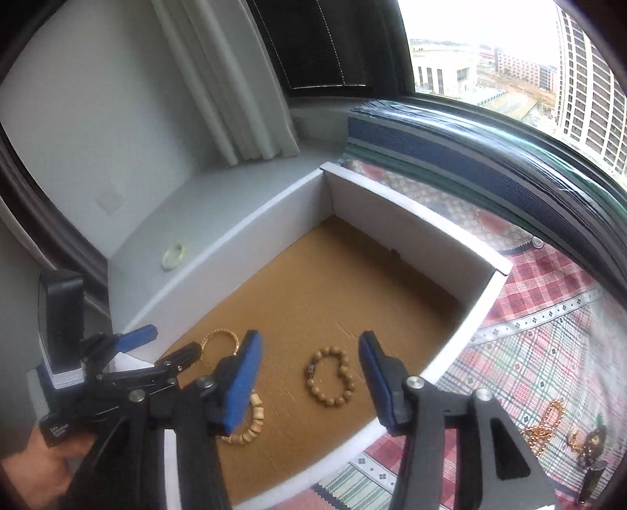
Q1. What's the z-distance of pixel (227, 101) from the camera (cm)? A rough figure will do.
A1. Pixel (227, 101) sits about 51cm away.

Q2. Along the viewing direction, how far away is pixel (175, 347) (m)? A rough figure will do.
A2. Around 0.36m.

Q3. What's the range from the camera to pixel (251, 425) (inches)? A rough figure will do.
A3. Roughly 10in from the viewpoint.

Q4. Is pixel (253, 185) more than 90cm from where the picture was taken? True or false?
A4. False.

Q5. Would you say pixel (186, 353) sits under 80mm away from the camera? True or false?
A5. False.

